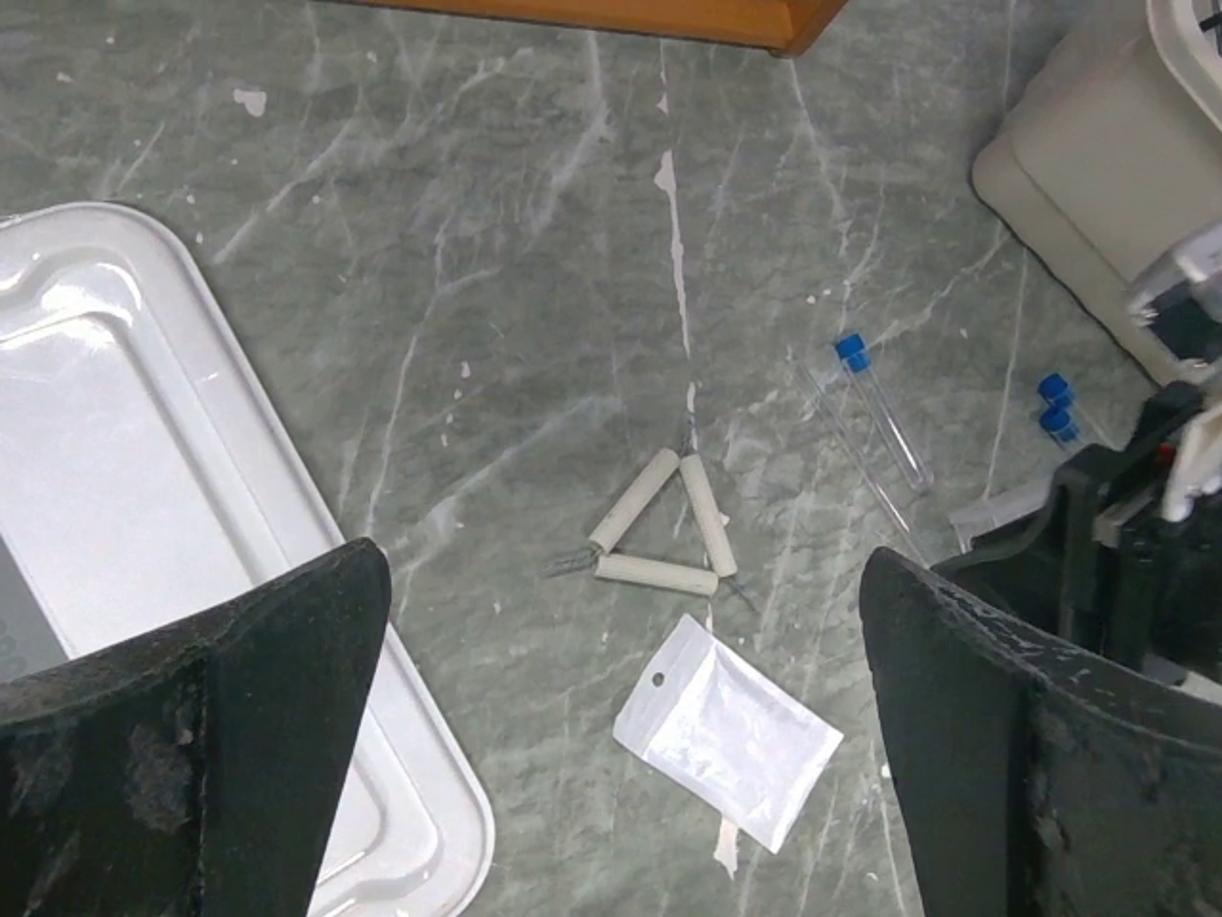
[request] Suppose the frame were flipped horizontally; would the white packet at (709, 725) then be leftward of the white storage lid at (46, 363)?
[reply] yes
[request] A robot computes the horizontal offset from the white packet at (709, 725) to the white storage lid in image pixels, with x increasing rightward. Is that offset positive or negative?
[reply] negative
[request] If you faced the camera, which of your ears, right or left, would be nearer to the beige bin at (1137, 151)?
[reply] left
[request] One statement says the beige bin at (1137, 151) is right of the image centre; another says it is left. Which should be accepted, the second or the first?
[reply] the first
